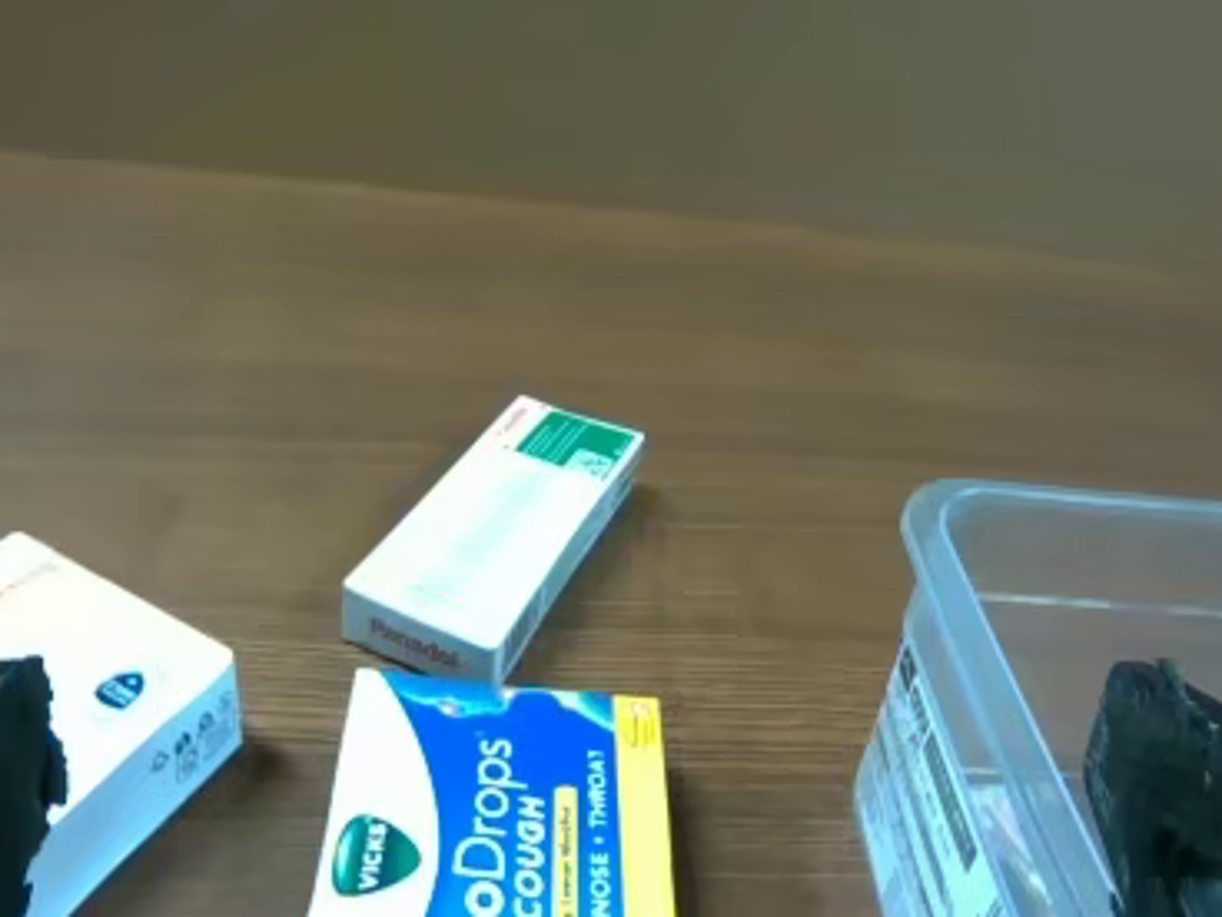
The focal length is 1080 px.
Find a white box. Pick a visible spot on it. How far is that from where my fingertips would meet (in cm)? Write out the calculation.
Where the fingertips would meet: pixel (570, 716), depth ≈ 9.5 cm
White box: pixel (449, 596), depth ≈ 30.5 cm
Forward = object depth - fingertip depth = 30.5 - 9.5 = 21.0 cm
Right of the fingertips ≈ -3.6 cm
Down from the fingertips ≈ 4.0 cm
Distance = √(forward² + right² + down²) = √(21.0² + (-3.6)² + 4.0²) = 21.7 cm
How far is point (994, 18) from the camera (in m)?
0.578
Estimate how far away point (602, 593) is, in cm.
34.8
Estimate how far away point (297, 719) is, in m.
0.290
